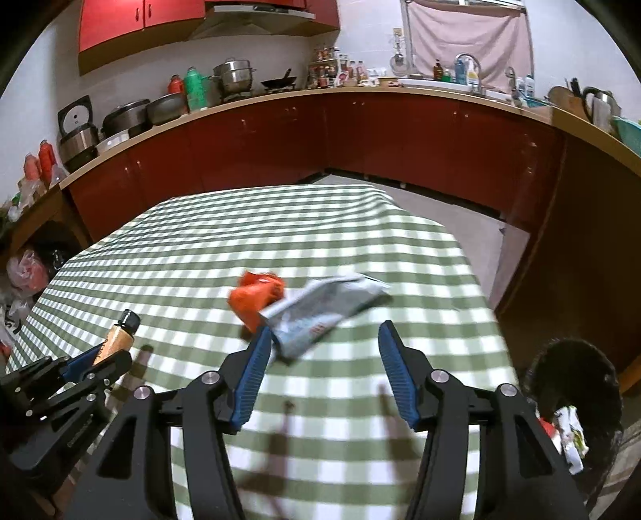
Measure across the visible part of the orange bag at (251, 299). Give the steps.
True span ≈ 4.1 cm
Edges: (238, 317), (272, 273)
Apparent span = √((272 - 238)² + (317 - 273)²) = 56 px
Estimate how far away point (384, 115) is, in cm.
139.9
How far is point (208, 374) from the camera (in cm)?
7.5
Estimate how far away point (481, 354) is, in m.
0.14
